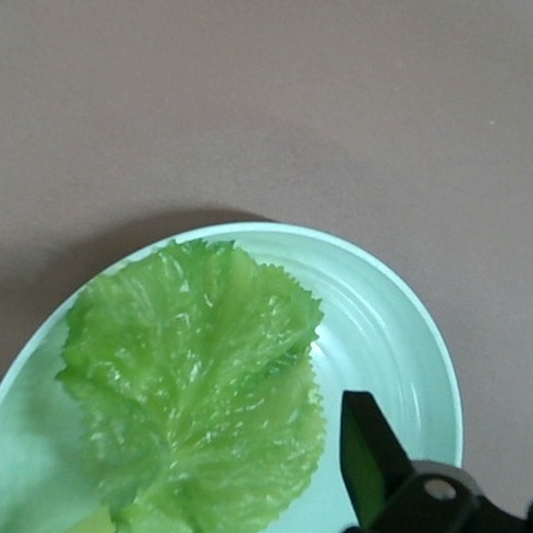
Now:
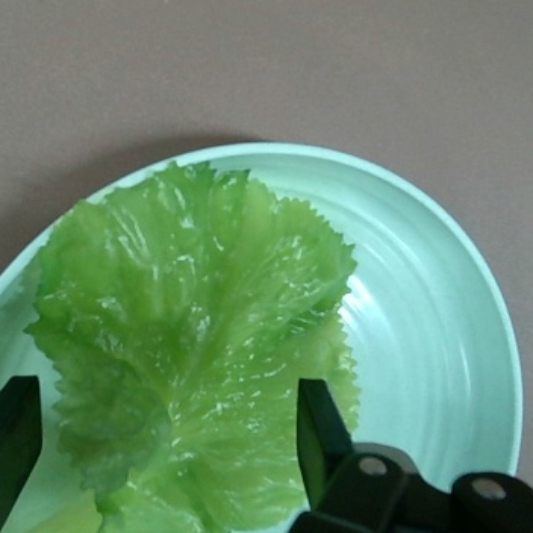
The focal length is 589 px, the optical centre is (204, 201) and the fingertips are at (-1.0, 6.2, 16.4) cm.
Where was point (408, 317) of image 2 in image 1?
[368, 357]
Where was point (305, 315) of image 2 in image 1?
[280, 358]
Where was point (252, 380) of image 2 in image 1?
[236, 413]
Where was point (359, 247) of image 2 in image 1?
[326, 300]
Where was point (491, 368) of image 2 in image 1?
[437, 403]
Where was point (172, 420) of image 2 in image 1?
[170, 447]
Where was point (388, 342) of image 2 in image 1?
[352, 379]
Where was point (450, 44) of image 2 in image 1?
[409, 133]
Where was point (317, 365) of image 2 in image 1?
[289, 400]
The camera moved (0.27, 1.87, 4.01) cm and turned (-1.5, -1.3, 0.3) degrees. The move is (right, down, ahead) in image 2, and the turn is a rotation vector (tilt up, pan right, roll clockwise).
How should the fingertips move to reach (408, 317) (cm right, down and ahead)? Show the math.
In image 1: (368, 357)
Lens distortion: small
With the camera's turn undone = (368, 357) rotated by (1.5, 1.3, -0.3) degrees = (382, 341)
Shift in x = 382 − 408 = -26 px
Pixels from centre = 382 − 204 = 178 px
Depth = (focal length × move right − pixels from centre × move ahead) ÷ shift = (589 × 0.27 − 178 × 4.01) ÷ (-26) = (159.03 − 713.78) ÷ (-26) = -554.75 ÷ (-26) = 21.3 cm
Right of the camera = (x − centre x) × depth ÷ focal length = (408 − 204) × 21.3 ÷ 589 = 7.4 cm
Down from the camera = (y − centre y) × depth ÷ focal length = (317 − 201) × 21.3 ÷ 589 = 4.2 cm
From the fingertips = (right, down, depth) − fingertips = (7.4, 4.2, 21.3) − (-1.0, 6.2, 16.4) = (8.4, -2.0, 4.9) cm
Between the fingers? no
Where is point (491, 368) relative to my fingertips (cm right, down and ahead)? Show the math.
In image 1: (437, 403)
Lens distortion: small
With the camera's turn undone = (437, 403) rotated by (1.5, 1.3, -0.3) degrees = (452, 386)
Shift in x = 452 − 491 = -39 px
Pixels from centre = 452 − 204 = 248 px
Depth = (focal length × move right − pixels from centre × move ahead) ÷ shift = (589 × 0.27 − 248 × 4.01) ÷ (-39) = (159.03 − 994.48) ÷ (-39) = -835.45 ÷ (-39) = 21.4 cm
Right of the camera = (x − centre x) × depth ÷ focal length = (491 − 204) × 21.4 ÷ 589 = 10.4 cm
Down from the camera = (y − centre y) × depth ÷ focal length = (368 − 201) × 21.4 ÷ 589 = 6.1 cm
From the fingertips = (right, down, depth) − fingertips = (10.4, 6.1, 21.4) − (-1.0, 6.2, 16.4) = (11.4, -0.1, 5.0) cm
Between the fingers? no
